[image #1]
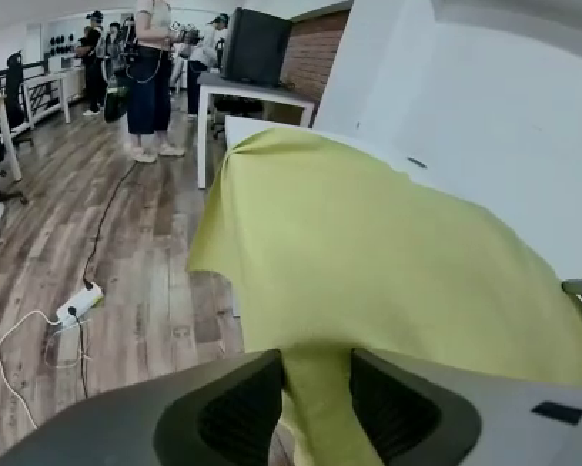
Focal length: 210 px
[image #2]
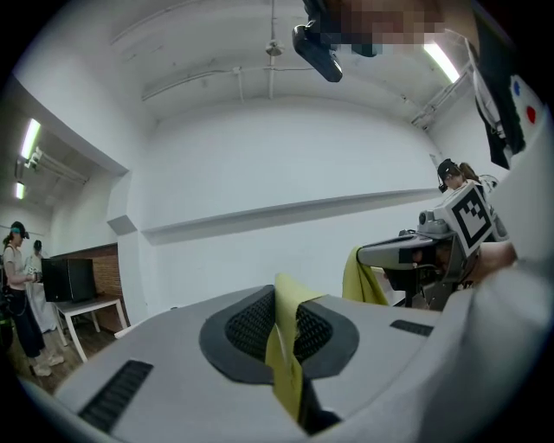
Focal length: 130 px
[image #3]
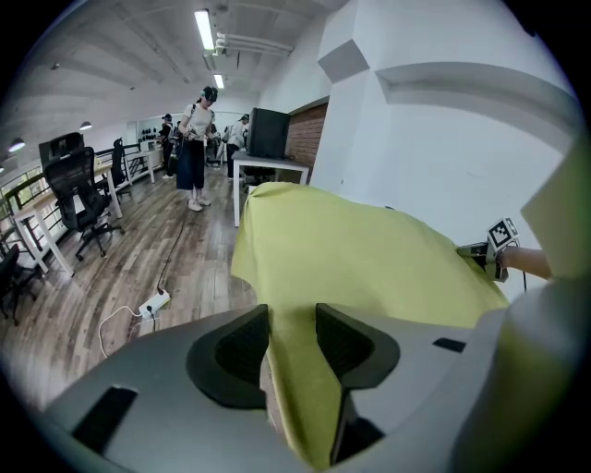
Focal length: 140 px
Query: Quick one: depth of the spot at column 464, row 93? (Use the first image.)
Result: 0.59 m
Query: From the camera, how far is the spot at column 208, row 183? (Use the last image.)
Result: 2.92 m
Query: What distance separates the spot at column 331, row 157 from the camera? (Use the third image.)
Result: 0.92 m
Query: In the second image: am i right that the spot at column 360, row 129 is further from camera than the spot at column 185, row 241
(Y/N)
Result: Y
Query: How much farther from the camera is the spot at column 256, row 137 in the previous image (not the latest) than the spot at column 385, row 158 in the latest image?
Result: 0.52 m
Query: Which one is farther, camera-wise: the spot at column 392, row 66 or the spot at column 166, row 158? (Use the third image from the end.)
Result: The spot at column 166, row 158
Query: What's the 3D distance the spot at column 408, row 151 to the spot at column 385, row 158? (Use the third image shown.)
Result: 0.16 m
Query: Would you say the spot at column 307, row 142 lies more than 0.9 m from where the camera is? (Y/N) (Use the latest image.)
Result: Y
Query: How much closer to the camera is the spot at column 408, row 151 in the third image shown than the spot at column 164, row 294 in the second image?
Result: 0.47 m
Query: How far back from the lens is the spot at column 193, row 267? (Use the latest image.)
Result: 1.00 m
